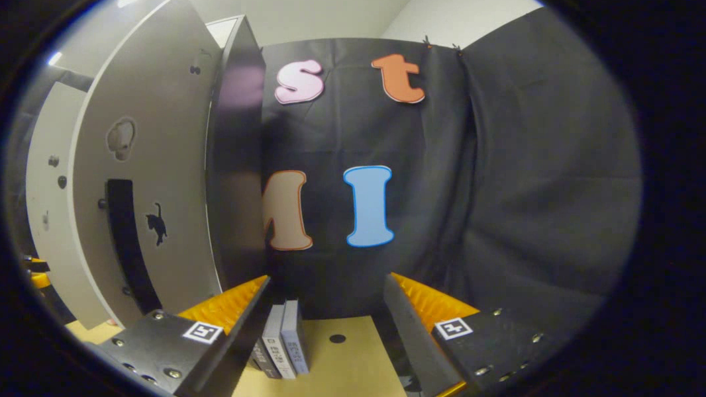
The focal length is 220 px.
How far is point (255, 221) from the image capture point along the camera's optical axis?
21.24 inches

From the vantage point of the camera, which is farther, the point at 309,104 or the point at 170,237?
the point at 309,104

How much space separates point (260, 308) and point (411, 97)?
2.740 ft

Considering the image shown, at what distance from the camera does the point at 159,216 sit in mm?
181

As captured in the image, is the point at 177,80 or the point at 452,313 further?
the point at 177,80

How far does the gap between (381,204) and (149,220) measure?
652mm

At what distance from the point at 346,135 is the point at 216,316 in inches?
27.73

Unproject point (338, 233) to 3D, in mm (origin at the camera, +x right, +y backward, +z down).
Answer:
(-50, -726, 140)

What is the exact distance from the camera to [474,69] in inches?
25.80

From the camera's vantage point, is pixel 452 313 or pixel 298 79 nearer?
pixel 452 313

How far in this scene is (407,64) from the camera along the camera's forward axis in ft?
2.289

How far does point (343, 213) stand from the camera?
0.720m

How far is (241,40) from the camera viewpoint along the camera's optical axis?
314 millimetres

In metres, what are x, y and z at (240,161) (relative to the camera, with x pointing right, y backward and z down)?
(-0.256, -0.430, -0.095)

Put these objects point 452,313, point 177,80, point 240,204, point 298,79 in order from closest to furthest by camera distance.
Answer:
1. point 452,313
2. point 177,80
3. point 240,204
4. point 298,79

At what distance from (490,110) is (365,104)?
0.499 metres

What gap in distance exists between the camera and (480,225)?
27.55 inches

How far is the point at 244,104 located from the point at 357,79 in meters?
0.471

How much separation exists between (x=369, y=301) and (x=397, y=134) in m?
0.726

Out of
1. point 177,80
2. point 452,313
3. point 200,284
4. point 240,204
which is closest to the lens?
point 452,313

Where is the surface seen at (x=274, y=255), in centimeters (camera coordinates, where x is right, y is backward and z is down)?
(-28.2, -71.3, 24.2)

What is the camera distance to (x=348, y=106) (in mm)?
698

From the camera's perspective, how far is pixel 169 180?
20.3 centimetres
